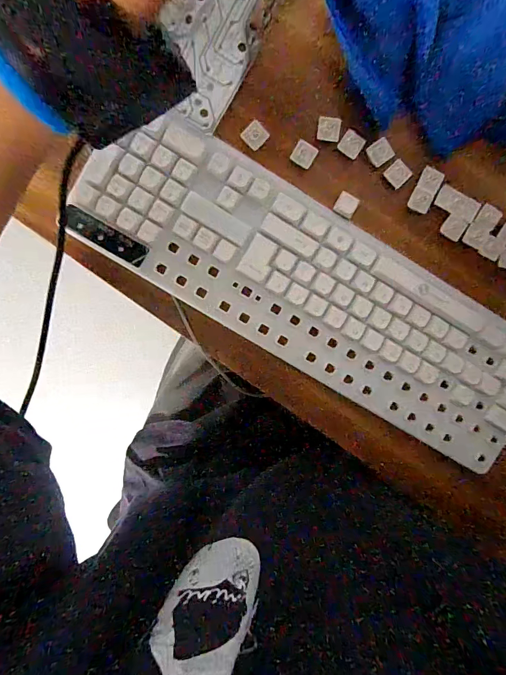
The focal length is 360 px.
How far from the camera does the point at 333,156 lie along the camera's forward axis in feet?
0.97

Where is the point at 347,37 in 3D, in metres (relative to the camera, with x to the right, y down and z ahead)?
(0.073, -0.232, 0.276)

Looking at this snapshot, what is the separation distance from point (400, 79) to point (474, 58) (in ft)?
0.17

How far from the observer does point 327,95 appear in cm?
28.8

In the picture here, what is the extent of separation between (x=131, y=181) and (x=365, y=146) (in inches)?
7.60

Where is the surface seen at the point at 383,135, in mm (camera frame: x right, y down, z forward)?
(107, -166, 293)

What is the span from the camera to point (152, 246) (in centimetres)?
28.8

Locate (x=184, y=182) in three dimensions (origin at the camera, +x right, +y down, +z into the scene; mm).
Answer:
(-55, -125, 286)

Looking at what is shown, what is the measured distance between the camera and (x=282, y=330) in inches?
11.88

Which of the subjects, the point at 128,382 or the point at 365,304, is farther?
the point at 128,382

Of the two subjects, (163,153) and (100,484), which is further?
(100,484)

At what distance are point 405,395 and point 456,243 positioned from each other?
0.14 metres

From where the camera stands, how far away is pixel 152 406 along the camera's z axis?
1.645 feet

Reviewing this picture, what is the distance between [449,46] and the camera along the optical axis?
26.7cm

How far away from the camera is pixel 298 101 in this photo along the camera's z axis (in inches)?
11.39

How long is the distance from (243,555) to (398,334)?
209 millimetres

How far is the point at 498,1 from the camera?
0.813 ft

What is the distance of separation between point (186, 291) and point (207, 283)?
1.9 centimetres

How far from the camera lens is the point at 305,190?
296 millimetres

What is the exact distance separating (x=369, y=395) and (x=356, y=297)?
0.282 feet

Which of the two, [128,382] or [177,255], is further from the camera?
[128,382]
